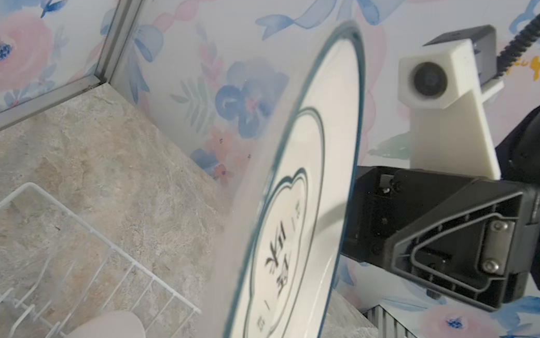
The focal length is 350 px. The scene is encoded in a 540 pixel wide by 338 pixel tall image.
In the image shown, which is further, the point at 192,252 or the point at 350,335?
the point at 350,335

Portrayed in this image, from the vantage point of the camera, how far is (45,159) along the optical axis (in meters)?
0.445

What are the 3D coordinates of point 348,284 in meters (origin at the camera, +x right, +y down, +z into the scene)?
(0.154, 0.229, 0.776)

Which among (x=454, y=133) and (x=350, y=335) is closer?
(x=454, y=133)

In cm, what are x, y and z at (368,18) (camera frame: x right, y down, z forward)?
(12.9, -19.8, 57.3)

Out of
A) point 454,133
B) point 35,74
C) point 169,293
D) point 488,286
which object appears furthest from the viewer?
point 35,74

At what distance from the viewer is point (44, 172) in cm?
43.1

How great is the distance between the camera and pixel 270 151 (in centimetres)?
8.2

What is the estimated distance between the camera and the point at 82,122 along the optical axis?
0.539 metres

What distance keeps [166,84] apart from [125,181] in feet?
0.788

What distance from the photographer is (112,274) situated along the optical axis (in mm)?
410

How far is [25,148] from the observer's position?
1.420 feet

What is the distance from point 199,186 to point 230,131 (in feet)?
0.403

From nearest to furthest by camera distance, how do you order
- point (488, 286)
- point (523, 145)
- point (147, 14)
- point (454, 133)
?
point (488, 286), point (454, 133), point (523, 145), point (147, 14)

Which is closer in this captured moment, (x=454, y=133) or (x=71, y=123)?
(x=454, y=133)

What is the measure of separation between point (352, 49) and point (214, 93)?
0.552 metres

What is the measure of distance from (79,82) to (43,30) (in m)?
0.158

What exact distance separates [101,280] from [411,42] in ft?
1.730

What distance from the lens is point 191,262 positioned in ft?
1.672

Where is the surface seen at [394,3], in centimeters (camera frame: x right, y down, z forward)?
(15.8, -20.8, 56.1)

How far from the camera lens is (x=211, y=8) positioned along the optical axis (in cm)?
60.9

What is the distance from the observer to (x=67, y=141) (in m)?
0.492

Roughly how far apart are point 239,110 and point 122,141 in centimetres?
22.6
